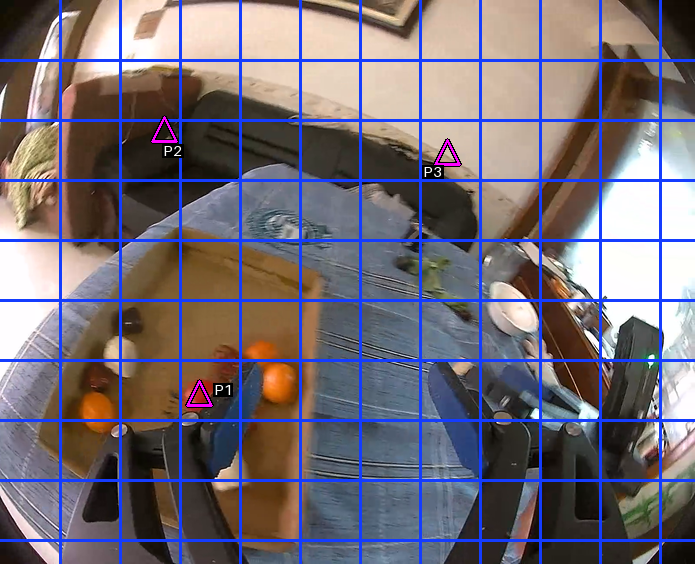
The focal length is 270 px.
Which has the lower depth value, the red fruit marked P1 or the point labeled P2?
red fruit marked P1
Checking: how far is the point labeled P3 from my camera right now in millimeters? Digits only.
1403
